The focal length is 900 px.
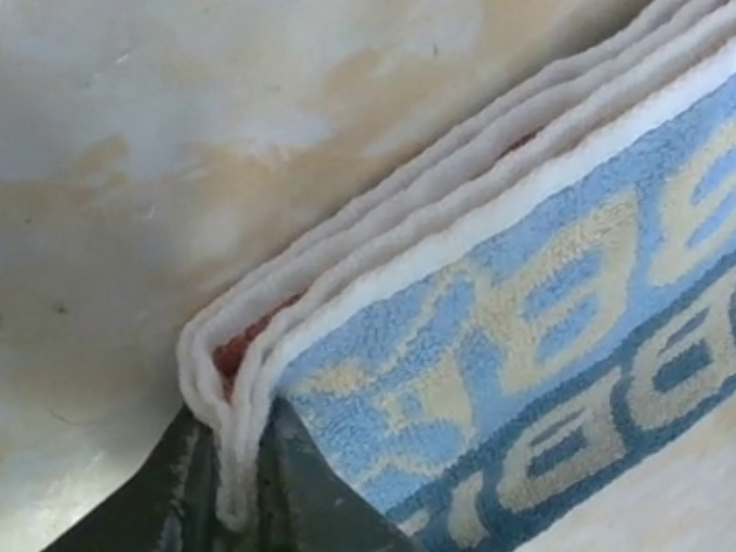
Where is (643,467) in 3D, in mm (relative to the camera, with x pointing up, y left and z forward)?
(-69, -97, 334)

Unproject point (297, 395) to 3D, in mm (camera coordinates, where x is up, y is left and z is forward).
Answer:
(-19, 12, 143)

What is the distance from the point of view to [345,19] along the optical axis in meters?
0.12

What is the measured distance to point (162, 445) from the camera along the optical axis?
124 mm

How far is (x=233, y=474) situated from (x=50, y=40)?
6.9cm

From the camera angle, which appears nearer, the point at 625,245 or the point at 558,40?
the point at 558,40

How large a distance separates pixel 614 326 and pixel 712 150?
4.1 centimetres

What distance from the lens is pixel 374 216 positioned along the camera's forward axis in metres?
0.14

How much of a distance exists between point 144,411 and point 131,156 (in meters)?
0.05

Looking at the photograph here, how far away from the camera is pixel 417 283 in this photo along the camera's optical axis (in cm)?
14.6

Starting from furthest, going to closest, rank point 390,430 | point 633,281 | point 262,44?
1. point 633,281
2. point 390,430
3. point 262,44

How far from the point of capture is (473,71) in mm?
144

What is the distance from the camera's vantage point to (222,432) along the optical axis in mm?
135

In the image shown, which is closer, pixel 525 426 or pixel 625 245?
pixel 625 245

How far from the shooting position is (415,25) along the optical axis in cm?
13.0

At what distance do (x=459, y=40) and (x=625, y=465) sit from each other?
5.70 inches

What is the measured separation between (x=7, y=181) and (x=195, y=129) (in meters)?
0.03

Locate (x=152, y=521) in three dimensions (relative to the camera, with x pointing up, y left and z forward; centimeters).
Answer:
(-2.7, 2.4, 9.6)

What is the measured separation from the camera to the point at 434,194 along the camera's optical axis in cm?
14.7

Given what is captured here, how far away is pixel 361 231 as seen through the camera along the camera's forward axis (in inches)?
5.60

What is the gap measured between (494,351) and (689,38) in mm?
62

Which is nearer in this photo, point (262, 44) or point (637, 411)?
point (262, 44)

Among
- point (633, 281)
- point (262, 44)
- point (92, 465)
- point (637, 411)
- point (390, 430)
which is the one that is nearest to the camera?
point (262, 44)
